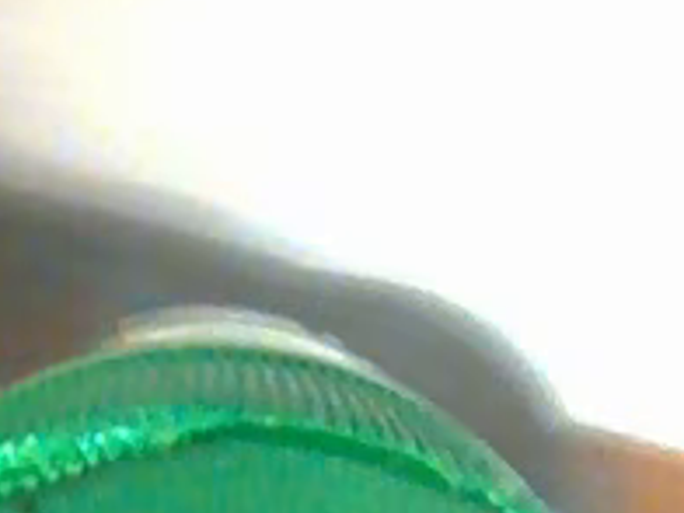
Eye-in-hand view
Which one is farther, camera-wise: point (657, 200) or point (329, 259)?
point (329, 259)
Which one is farther, camera-wise: point (591, 12) or point (242, 430)?
point (591, 12)
Which one is farther, camera-wise: point (595, 82) or point (497, 361)?
point (497, 361)
Along the viewing direction, how far away is point (605, 144)? (Unit: mm) Number only.
554
